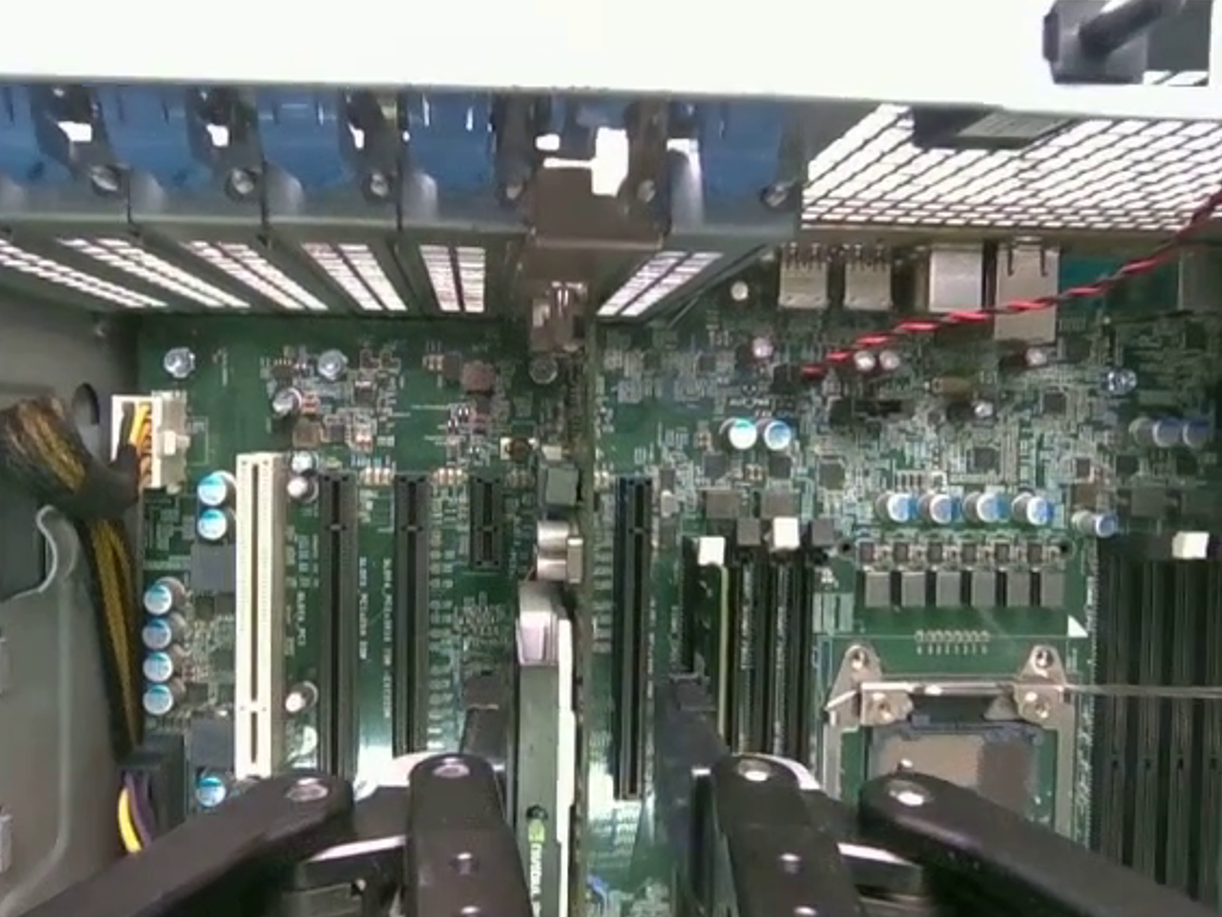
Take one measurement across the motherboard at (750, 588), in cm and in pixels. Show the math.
Actual size ≈ 28.6 cm
Endpoints: (144, 638), (1192, 553)
Apparent size = sqrt((1192 - 144)^2 + (638 - 553)^2) = 1051 px
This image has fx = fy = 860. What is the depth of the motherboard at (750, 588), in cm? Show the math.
Depth = focal length * actual size / apparent size = 860 * 28.6 / 1051 = 23.4 cm
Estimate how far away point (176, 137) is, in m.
0.116
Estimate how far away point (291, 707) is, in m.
0.230
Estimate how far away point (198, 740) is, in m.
0.232
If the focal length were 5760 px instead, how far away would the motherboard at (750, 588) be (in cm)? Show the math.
Depth = focal length * actual size / apparent size = 5760 * 28.6 / 1051 = 156.7 cm
